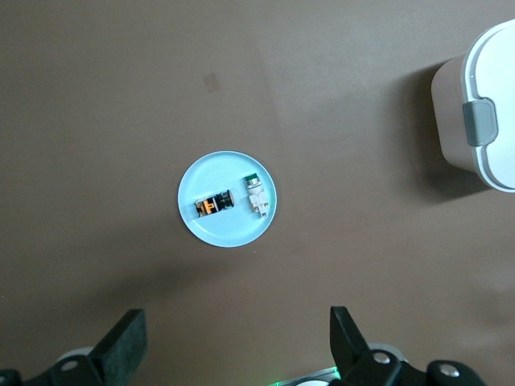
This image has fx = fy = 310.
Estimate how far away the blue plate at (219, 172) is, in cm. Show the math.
Physical size: about 18.5 cm
Edges: (178, 199), (276, 199)
Size in pixels = 276 - 178 = 98 px
Distance from the camera = focal length * physical size / size in pixels = 310 * 18.5 / 98 = 58.5 cm
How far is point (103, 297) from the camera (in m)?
0.636
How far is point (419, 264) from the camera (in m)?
0.636
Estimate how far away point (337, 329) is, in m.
0.133
